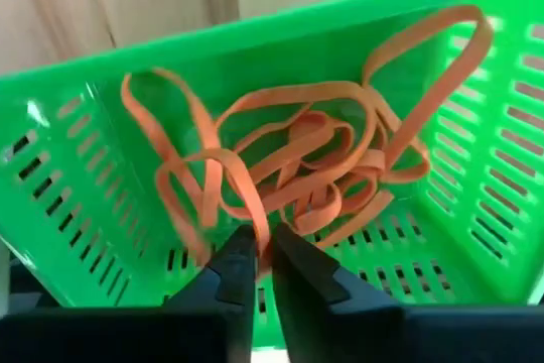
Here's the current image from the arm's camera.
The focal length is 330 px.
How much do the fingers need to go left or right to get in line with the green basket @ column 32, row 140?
About 7.0 centimetres left.
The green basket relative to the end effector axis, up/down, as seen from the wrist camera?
3.4 centimetres up.
